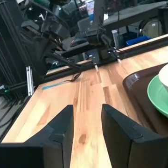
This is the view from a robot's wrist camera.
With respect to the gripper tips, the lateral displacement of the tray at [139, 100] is 16.1cm right.
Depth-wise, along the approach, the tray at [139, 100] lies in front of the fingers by 24.6cm.
